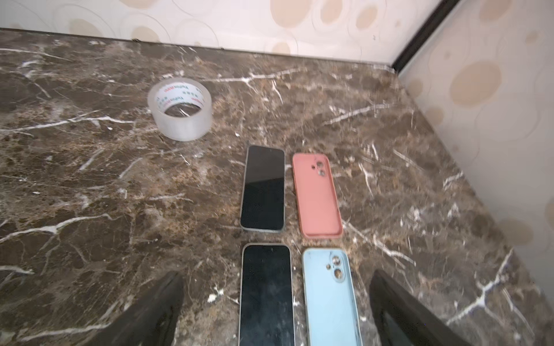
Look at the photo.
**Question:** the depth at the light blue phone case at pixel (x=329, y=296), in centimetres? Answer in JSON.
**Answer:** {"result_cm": 28.3}

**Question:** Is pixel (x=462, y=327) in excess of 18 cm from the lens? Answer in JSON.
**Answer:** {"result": true}

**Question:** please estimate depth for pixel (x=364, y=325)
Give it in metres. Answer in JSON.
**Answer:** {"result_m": 0.278}

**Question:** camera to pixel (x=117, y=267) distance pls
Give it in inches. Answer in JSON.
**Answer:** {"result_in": 9.5}

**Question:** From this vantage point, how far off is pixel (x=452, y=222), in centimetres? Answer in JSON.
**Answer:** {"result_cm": 39.9}

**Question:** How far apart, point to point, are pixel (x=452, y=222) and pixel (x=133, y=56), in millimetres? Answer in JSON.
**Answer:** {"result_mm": 736}

